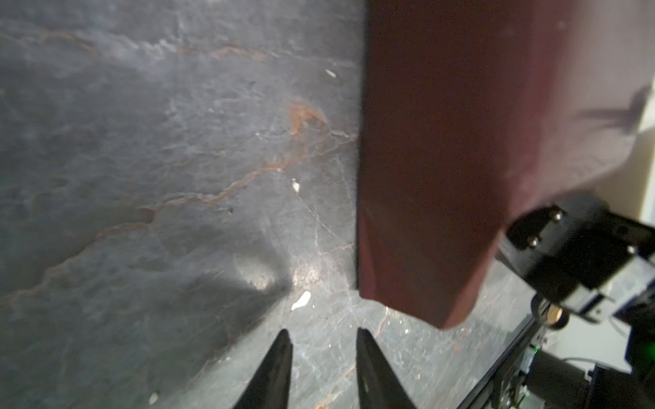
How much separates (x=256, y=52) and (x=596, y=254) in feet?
0.746

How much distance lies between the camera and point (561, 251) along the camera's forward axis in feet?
0.509

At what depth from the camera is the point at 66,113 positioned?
63mm

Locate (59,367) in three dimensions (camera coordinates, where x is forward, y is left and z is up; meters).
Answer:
(0.068, 0.080, -0.045)

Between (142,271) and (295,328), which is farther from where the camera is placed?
(295,328)

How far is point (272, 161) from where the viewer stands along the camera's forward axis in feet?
0.321

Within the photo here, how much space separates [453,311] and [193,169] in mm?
110

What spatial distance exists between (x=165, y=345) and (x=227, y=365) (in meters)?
0.027

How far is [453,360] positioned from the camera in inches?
9.12

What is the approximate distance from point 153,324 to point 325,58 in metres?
0.122

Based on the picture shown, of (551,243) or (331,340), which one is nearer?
(331,340)

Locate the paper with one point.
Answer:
(442, 159)

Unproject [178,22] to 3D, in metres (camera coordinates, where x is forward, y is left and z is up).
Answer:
(0.074, 0.048, 0.056)

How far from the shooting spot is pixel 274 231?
0.336 ft

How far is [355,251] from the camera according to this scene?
0.436 feet

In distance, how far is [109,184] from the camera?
0.229ft

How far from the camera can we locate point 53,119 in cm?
6.2
